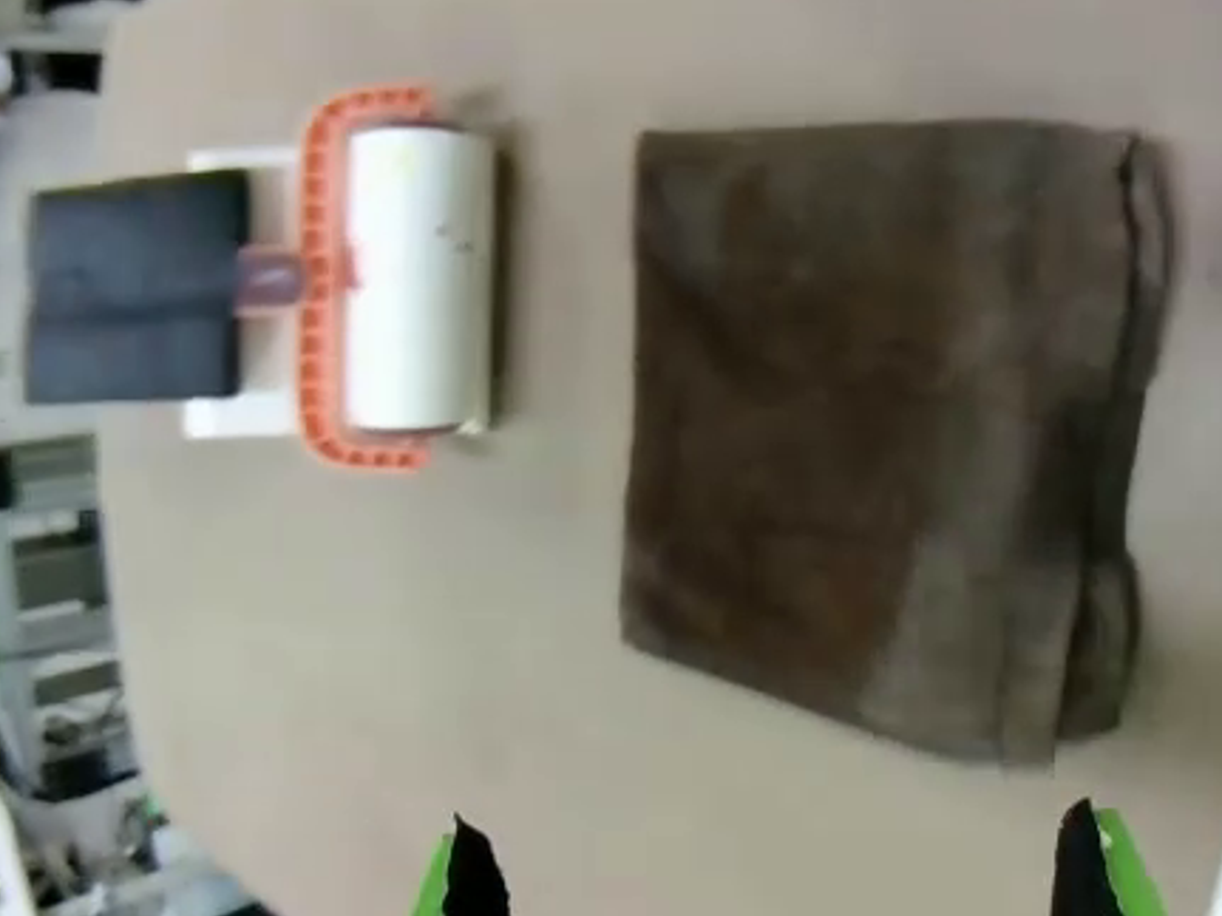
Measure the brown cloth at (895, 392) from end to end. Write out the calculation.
True span ≈ 16.2 cm
Edges: (884, 731), (905, 125)
Span in pixels = √((905 − 884)² + (731 − 125)²) = 606 px
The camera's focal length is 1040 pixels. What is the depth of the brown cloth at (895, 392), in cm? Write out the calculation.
Distance = focal length × true span ÷ span in pixels = 1040 × 16.2 ÷ 606 = 27.8 cm
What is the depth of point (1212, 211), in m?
0.220
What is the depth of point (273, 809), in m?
0.559
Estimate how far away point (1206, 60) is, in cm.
21.3
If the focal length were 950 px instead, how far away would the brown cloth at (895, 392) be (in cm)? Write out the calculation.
Distance = focal length × true span ÷ span in pixels = 950 × 16.2 ÷ 606 = 25.4 cm
